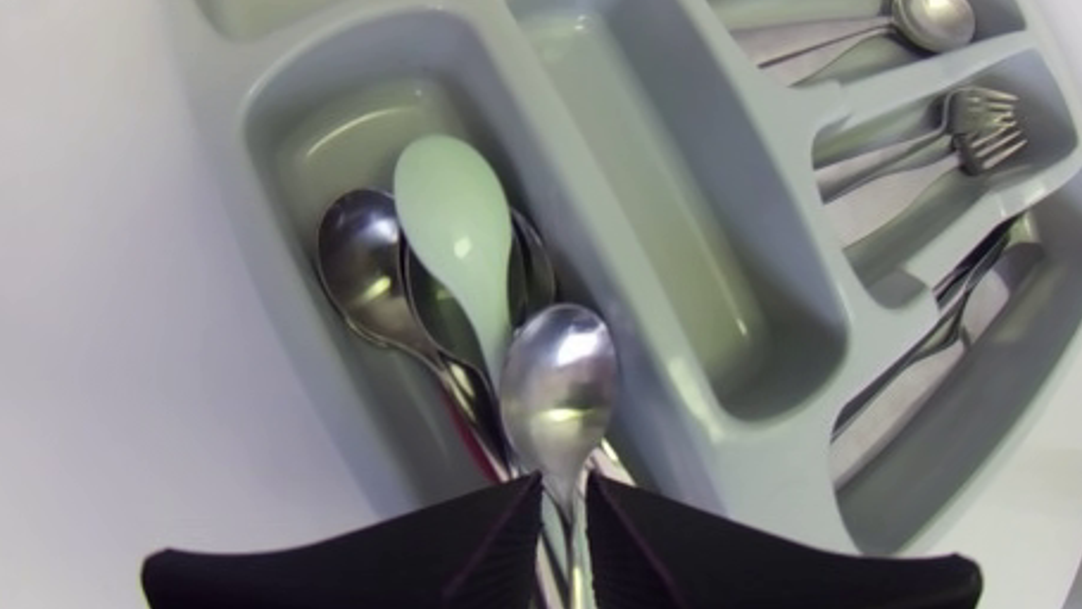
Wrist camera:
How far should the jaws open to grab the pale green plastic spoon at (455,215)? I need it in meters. 0.020
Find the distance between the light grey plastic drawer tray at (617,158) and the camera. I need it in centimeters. 14.2
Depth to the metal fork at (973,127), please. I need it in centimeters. 19.8
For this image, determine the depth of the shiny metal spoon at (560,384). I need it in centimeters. 10.8
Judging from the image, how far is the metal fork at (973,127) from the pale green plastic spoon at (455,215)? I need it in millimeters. 254
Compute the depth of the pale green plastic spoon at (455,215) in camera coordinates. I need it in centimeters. 11.2
